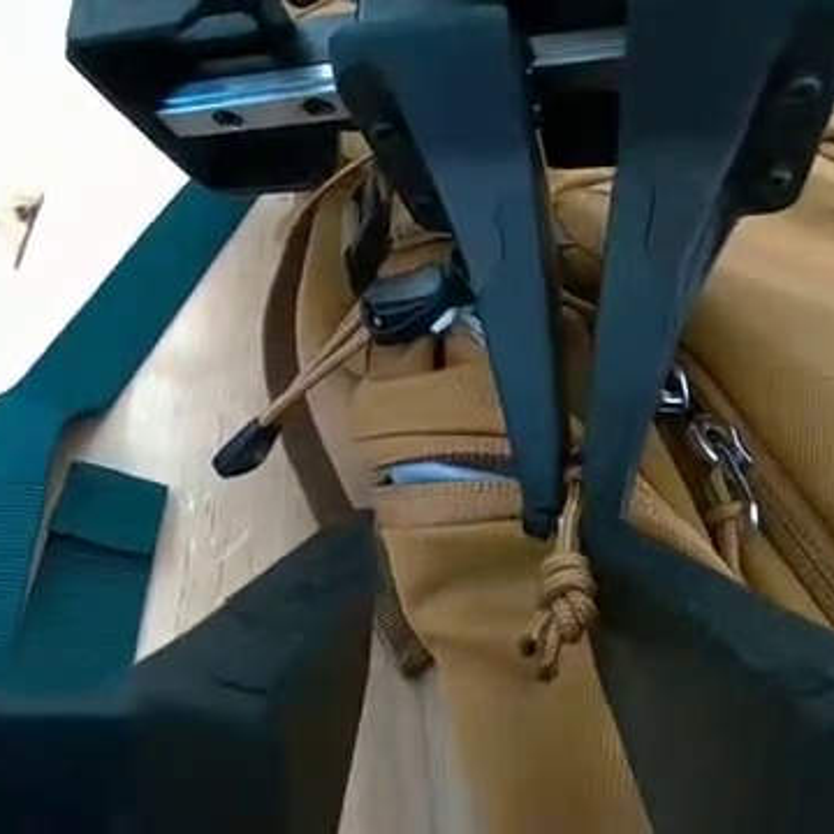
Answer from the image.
Is the zipper at [751, 496] less than 40 millimeters from the gripper's fingertips?
=> no
